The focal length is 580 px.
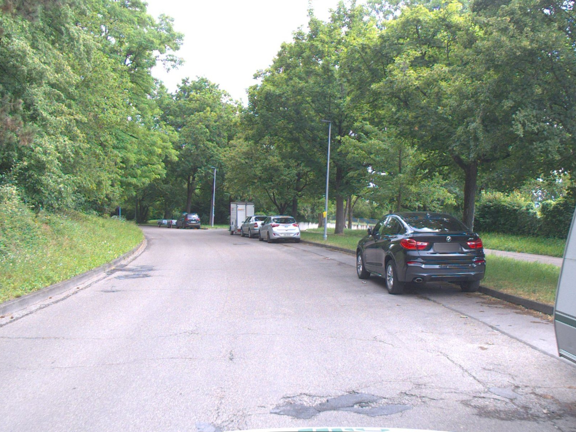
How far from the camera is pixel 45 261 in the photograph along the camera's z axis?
1304 centimetres

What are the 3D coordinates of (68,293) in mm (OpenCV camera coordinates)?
(-4301, 1462, 11644)

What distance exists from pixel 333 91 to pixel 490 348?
78.4 feet

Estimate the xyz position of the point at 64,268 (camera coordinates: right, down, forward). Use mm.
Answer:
(-4977, 1105, 13208)

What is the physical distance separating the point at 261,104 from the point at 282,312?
78.5 ft

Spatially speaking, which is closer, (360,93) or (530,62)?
(530,62)

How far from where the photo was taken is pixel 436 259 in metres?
11.1

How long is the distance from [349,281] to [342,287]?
1250 mm

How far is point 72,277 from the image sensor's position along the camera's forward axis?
512 inches

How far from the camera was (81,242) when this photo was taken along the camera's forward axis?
19389 millimetres

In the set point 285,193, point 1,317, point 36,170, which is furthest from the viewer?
point 285,193

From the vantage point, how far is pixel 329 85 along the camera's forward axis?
3000 centimetres

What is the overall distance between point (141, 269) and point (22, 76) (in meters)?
6.11

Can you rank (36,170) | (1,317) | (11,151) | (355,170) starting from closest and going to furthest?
(1,317), (11,151), (36,170), (355,170)

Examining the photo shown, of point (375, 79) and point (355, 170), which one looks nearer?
point (375, 79)

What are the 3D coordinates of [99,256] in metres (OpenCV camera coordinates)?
(-5.52, 1.12, 17.32)

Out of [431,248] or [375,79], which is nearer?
[431,248]

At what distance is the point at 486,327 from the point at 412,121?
8.20 metres

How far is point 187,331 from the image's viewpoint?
25.7 ft

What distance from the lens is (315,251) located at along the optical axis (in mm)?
26186

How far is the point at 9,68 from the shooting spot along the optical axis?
1641cm

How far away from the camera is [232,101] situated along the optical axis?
68029 mm

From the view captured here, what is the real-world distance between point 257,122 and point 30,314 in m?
24.4
